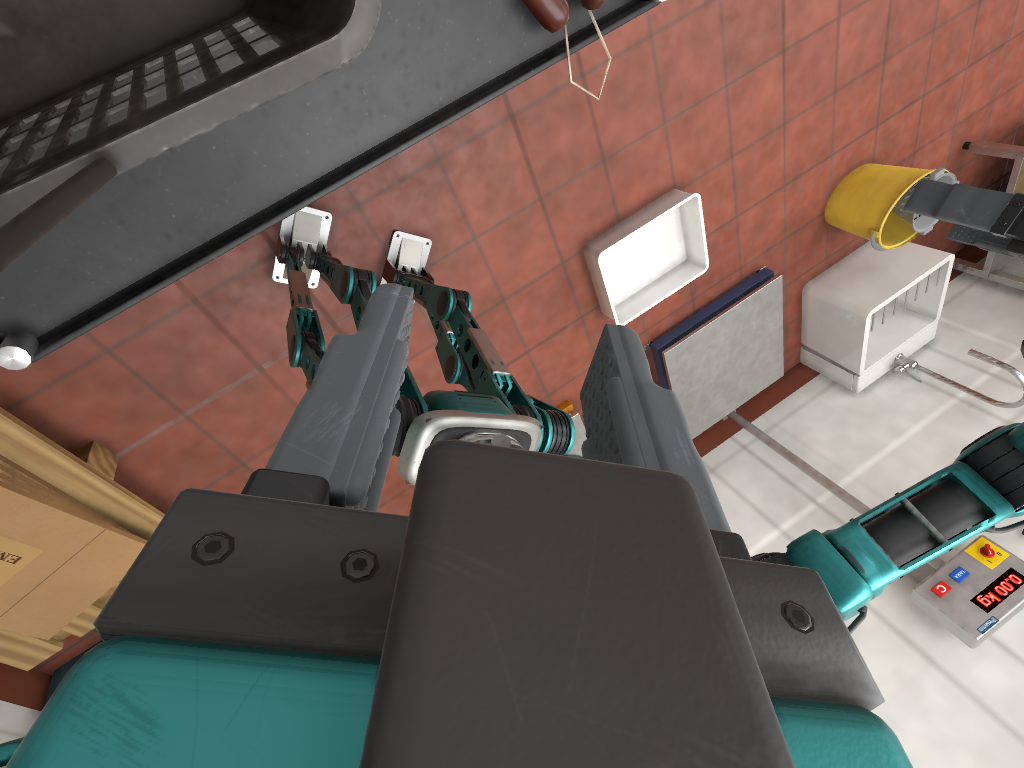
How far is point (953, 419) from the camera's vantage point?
2199 mm

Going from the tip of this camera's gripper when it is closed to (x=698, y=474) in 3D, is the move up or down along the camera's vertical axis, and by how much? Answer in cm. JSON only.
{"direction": "down", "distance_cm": 3.1}

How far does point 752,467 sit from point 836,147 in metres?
1.363

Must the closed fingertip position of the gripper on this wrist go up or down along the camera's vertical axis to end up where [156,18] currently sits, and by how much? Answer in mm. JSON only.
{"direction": "up", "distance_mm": 278}

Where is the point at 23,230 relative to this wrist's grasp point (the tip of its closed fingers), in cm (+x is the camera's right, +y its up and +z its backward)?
(-17.7, 4.4, -3.3)

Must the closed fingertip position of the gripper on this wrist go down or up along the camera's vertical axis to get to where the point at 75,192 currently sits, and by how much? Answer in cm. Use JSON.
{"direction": "up", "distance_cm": 7.2}

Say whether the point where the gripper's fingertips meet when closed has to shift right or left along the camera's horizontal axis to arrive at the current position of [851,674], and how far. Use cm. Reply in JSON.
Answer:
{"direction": "right", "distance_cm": 4.7}

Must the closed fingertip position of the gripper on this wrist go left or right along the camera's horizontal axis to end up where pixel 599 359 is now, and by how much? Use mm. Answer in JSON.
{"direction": "right", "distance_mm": 29}

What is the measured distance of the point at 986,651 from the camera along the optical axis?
5.435 ft

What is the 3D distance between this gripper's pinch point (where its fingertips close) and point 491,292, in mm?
1535

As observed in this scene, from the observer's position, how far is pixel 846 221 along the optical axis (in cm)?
209.1

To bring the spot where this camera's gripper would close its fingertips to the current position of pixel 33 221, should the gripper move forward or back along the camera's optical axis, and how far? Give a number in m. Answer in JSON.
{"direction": "forward", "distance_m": 0.039}

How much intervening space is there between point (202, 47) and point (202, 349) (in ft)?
3.839

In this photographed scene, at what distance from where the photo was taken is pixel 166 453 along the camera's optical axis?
1.468 meters

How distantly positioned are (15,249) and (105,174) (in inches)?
3.59

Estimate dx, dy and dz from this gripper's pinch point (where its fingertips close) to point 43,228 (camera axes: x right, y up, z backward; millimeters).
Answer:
(-179, 48, -42)

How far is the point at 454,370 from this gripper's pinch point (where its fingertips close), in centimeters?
100.6

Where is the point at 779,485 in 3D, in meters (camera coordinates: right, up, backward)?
(1.176, -0.446, -2.272)

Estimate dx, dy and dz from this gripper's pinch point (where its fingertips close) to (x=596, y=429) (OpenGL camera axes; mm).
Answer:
(26, -25, 15)

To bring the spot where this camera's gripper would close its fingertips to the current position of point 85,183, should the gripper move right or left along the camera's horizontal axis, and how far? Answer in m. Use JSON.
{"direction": "left", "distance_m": 0.192}
